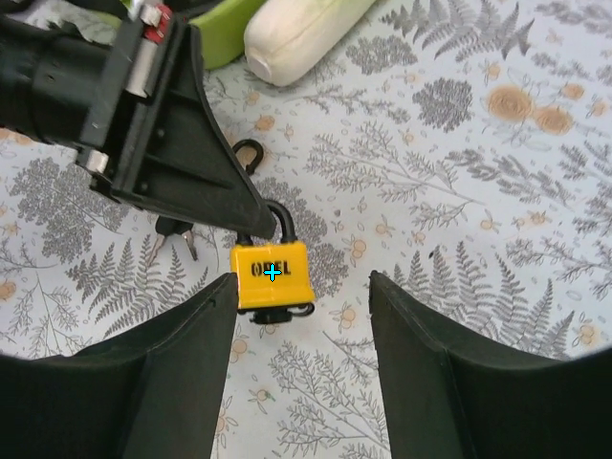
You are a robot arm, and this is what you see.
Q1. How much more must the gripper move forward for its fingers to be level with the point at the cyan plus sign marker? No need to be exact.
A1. 4 cm.

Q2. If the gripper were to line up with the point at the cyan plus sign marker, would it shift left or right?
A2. Left.

